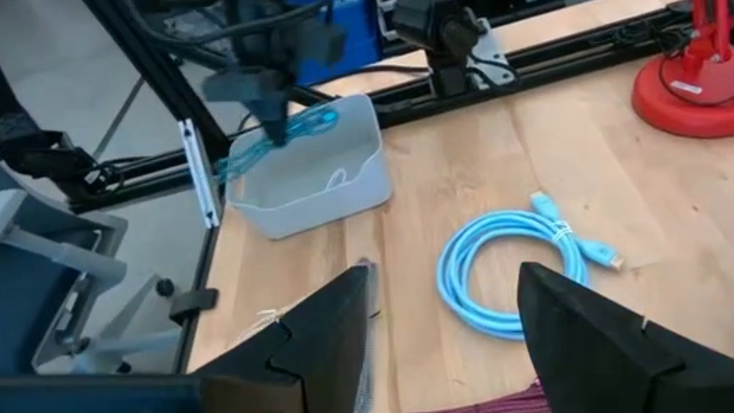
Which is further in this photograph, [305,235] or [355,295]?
[305,235]

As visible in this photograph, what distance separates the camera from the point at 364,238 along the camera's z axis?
0.538 metres

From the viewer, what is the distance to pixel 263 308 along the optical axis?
52.0 centimetres

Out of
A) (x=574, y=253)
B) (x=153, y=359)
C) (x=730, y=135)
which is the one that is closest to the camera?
(x=574, y=253)

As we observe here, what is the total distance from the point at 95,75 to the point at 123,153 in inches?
53.45

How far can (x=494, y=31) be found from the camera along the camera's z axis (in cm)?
73.0

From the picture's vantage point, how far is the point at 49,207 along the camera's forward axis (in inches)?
44.58

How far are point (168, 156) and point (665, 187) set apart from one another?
71.3 cm

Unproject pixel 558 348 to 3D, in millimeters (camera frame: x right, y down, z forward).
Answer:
(36, 27, 82)

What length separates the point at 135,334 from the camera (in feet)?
5.209

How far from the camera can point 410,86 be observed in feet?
2.210

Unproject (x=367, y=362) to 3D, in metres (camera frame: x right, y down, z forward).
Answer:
(0.001, 0.148, 0.429)

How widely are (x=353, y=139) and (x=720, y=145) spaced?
1.421 feet

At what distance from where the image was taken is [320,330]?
0.071m

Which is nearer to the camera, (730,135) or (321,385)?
(321,385)

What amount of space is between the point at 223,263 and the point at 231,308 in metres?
0.073

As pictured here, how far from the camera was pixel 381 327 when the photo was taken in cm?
45.5
